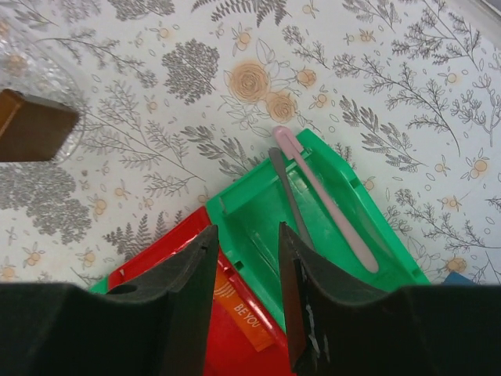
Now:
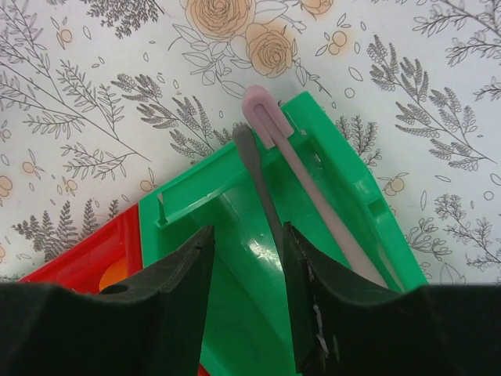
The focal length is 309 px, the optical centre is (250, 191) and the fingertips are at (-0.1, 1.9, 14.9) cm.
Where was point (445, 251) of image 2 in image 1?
[408, 228]
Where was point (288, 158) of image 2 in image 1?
[302, 166]
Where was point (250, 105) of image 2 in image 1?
[279, 135]
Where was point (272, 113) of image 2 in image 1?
[292, 139]
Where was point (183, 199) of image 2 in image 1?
[235, 198]
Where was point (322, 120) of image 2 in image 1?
[320, 143]
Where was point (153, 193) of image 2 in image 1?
[214, 198]
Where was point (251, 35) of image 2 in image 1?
[269, 99]
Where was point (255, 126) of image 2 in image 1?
[282, 147]
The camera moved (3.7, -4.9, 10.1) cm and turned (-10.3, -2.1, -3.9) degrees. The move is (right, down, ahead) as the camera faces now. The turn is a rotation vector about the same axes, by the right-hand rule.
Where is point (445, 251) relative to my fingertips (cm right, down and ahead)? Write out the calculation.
In image 1: (408, 228)
Lens distortion: small
Without the rotation = (408, 228) rotated by (10.3, 2.1, 3.9) degrees = (420, 184)
Parallax in y = 184 - 251 = -67 px
Pixels from centre = 184 - 191 = -7 px
Depth = (focal length * move down - pixels from centre * move ahead) / parallax = (309 * (-4.9) - (-7) * 10.1) / (-67) = (-1514.1 - (-70.7)) / (-67) = -1443.4 / (-67) = 21.5 cm
Right of the camera: about 13.8 cm
Down from the camera: about 4.2 cm
Offset = (right, down, depth) - fingertips = (13.8, 4.2, 21.5) - (-0.1, 1.9, 14.9) = (13.9, 2.3, 6.6) cm
If I closed now, would that point be between the fingertips? no
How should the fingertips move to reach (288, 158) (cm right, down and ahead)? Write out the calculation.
In image 1: (302, 166)
Lens distortion: small
Without the rotation = (302, 166) rotated by (10.3, 2.1, 3.9) degrees = (319, 112)
Parallax in y = 112 - 158 = -46 px
Pixels from centre = 112 - 191 = -79 px
Depth = (focal length * move down - pixels from centre * move ahead) / parallax = (309 * (-4.9) - (-79) * 10.1) / (-46) = (-1514.1 - (-797.9)) / (-46) = -716.2 / (-46) = 15.6 cm
Right of the camera = (x - centre x) * depth / focal length = (288 - 250) * 15.6 / 309 = 1.9 cm
Down from the camera = (y - centre y) * depth / focal length = (158 - 191) * 15.6 / 309 = -1.7 cm
Offset = (right, down, depth) - fingertips = (1.9, -1.7, 15.6) - (-0.1, 1.9, 14.9) = (2.0, -3.6, 0.7) cm
If I closed now, would that point be between the fingertips? no
